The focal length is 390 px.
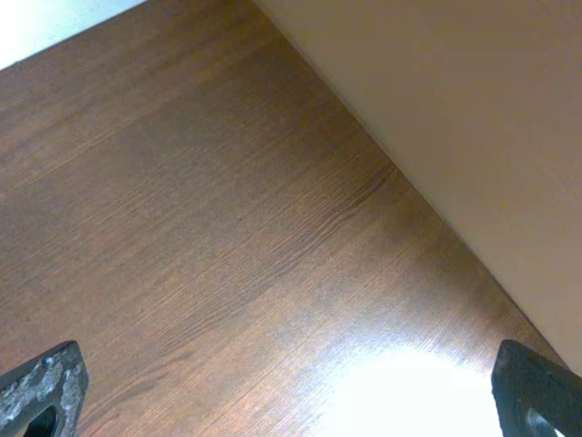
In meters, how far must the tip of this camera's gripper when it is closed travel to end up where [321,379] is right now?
0.409

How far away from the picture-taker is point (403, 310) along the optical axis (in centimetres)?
51.3

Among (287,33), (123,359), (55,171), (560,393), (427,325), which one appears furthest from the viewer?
(287,33)

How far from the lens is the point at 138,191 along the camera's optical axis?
1.588 ft

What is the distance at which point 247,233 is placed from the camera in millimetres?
499

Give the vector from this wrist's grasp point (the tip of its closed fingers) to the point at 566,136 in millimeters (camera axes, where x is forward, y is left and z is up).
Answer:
(253, -247, 108)

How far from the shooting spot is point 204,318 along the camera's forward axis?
1.513 ft

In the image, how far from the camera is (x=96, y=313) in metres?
0.439

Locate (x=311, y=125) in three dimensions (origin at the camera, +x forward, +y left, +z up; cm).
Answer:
(55.8, -2.9, 13.2)

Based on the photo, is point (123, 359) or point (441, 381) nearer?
point (123, 359)

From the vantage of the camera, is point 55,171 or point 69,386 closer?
point 69,386

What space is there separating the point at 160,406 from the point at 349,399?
217mm

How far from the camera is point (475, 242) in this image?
0.530m

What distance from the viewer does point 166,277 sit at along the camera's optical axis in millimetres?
465

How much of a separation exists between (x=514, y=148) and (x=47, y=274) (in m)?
0.520

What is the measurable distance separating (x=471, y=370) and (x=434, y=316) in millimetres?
83

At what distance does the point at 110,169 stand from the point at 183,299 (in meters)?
0.184

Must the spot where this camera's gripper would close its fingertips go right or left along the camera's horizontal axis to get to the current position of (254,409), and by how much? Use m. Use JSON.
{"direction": "left", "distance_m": 0.042}

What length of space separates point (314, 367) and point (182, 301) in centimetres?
17.6

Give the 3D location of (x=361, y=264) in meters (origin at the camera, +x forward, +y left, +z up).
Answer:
(0.519, -0.094, -0.060)

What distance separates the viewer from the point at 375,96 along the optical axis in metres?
0.517

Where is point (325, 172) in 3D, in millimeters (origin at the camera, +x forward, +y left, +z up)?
(543, -48, 63)

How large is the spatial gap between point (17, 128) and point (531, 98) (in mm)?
562

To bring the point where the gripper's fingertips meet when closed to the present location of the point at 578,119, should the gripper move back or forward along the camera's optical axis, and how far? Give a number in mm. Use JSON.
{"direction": "forward", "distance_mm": 236}

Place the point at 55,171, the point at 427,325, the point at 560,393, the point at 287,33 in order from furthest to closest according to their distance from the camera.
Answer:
1. the point at 287,33
2. the point at 427,325
3. the point at 55,171
4. the point at 560,393

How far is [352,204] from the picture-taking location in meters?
0.539

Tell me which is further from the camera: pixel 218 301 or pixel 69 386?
pixel 218 301
